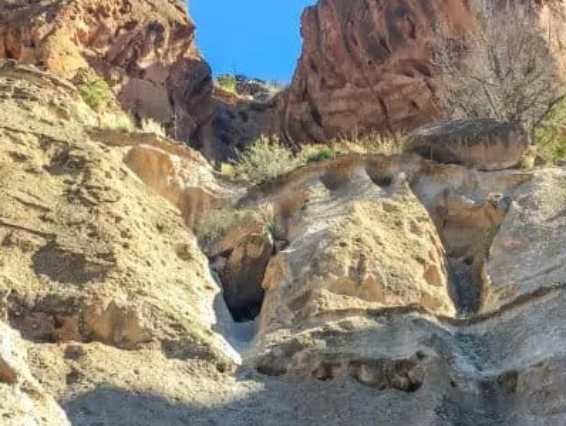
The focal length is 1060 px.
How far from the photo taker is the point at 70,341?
986cm

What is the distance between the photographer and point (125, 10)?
26316 millimetres

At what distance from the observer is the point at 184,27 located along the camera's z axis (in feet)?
91.7

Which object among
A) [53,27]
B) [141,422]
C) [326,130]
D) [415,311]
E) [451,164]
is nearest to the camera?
[141,422]

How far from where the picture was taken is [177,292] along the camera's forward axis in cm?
1152

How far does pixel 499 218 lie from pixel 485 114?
23.3ft

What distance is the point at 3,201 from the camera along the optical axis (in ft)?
37.9

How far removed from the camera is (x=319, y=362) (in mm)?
10086

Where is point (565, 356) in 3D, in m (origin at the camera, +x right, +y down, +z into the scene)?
(2.58, 1.31, 9.60)

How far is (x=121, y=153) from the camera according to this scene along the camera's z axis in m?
15.4

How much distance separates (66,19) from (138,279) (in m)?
14.5

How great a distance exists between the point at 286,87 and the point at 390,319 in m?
21.4

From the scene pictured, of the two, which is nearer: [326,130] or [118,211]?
[118,211]

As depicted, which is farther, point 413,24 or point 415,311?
point 413,24

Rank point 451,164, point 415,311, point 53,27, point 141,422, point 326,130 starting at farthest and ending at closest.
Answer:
point 326,130 > point 53,27 > point 451,164 > point 415,311 > point 141,422

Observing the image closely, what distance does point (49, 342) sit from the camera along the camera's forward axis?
984cm

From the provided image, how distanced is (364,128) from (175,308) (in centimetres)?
1688

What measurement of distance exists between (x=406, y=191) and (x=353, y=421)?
660 centimetres

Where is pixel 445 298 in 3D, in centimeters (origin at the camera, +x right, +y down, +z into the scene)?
(203, 106, 1308)

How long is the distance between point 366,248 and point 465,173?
3858 mm

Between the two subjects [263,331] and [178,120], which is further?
[178,120]

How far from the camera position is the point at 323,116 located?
2834 cm

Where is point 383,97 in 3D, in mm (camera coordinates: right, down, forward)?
(2585, -2965, 27310)
